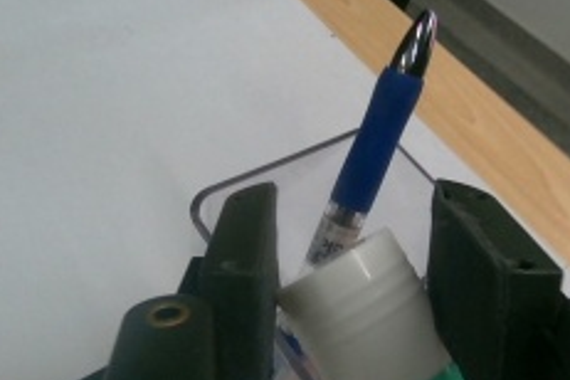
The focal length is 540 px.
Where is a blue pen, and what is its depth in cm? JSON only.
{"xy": [400, 80], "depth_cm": 13.3}
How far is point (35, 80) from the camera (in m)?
0.27
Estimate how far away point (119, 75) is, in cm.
28.6
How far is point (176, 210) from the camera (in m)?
0.24
